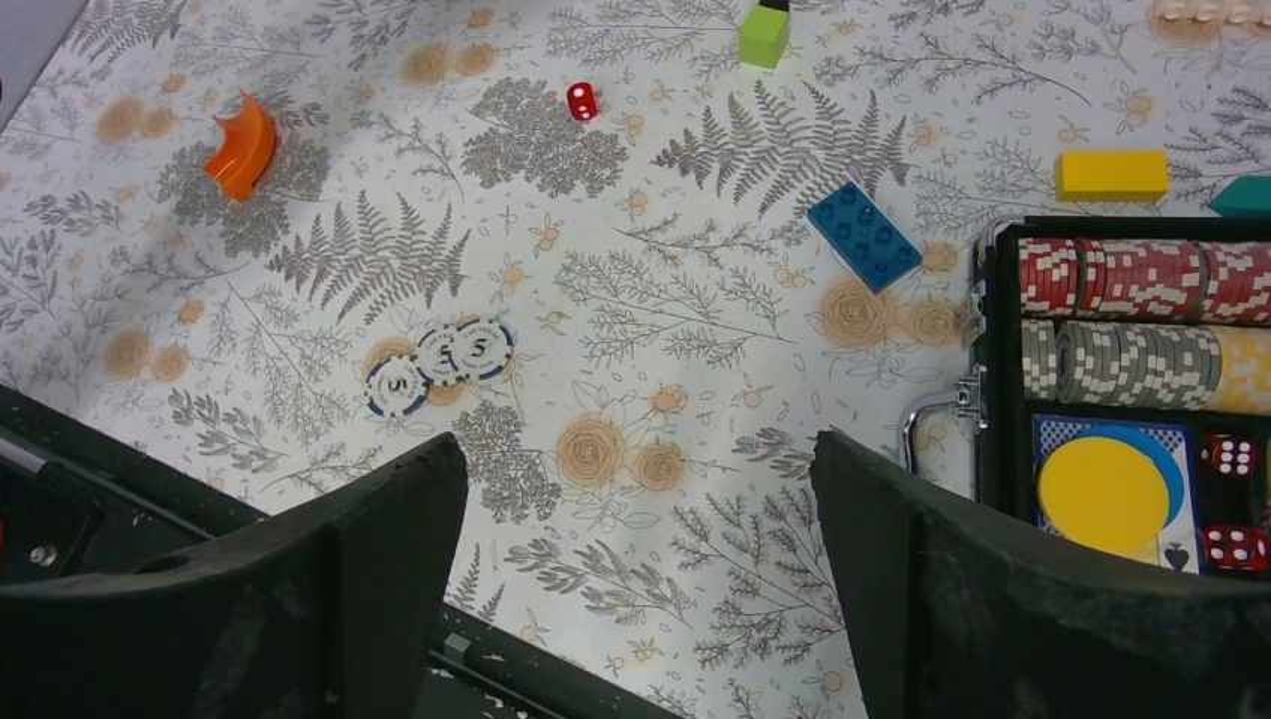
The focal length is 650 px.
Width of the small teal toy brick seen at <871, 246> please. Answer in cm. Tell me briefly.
About 3.4 centimetres across.
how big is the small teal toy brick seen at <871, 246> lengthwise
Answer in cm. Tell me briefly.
I make the small teal toy brick seen at <871, 246> about 6.2 centimetres.
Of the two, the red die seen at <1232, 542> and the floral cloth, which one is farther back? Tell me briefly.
The floral cloth.
